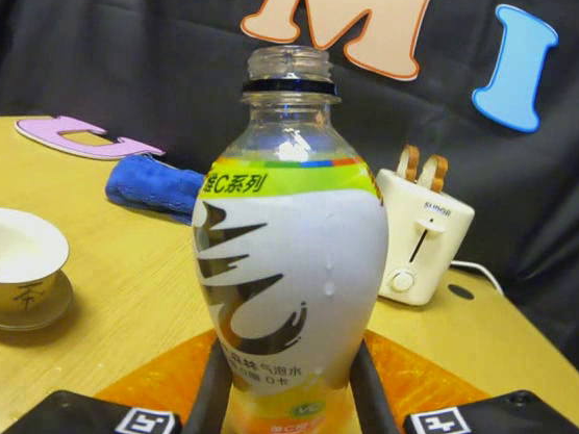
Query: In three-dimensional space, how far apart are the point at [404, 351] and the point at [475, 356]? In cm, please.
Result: I'd say 32.7 centimeters.
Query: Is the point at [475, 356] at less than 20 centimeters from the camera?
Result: no
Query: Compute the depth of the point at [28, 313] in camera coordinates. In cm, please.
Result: Close to 15.8 centimeters.
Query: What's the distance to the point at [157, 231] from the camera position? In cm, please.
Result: The camera is 41.0 centimeters from the point at [157, 231].
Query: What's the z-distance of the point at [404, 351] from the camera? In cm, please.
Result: Depth: 12.0 centimeters.
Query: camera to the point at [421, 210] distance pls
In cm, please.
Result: It's 40.2 centimeters away.
